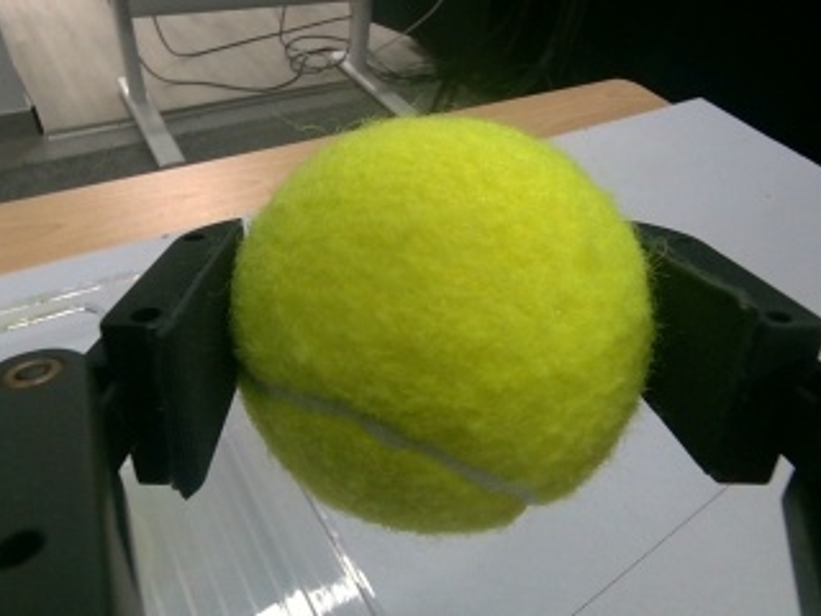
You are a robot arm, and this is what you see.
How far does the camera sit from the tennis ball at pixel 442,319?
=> approx. 7.6 cm
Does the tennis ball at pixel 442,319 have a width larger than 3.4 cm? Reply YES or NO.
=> YES
